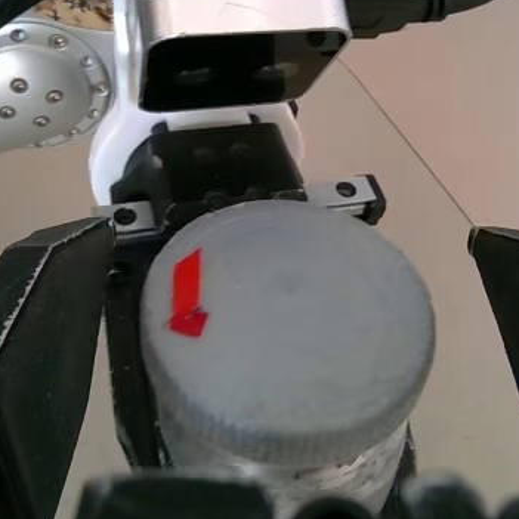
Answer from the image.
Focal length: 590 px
(1) Would the round grey-blue ribbed screw lid make it through a 0.09 m-wide passage?
Solution: yep
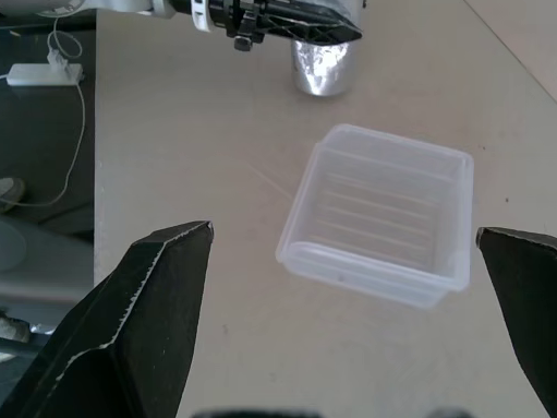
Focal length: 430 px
(2) Would the empty translucent tray make it through a 0.06 m-wide passage?
Solution: nope
